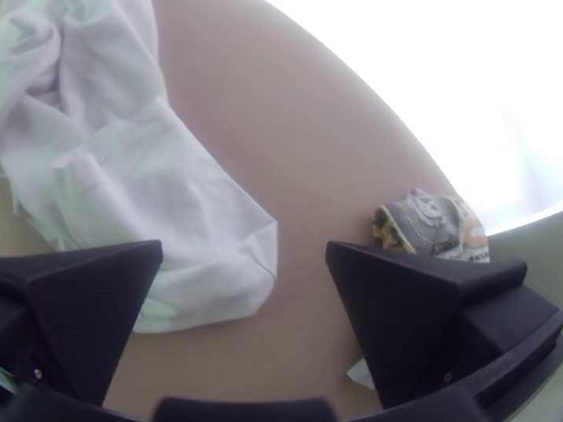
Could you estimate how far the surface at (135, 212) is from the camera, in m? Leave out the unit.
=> 0.169
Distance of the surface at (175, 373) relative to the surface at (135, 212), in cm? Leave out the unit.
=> 16.5
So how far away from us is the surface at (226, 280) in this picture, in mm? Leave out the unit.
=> 210
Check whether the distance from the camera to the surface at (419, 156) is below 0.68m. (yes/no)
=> yes
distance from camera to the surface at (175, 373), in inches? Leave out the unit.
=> 8.4
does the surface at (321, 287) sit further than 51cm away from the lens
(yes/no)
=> no
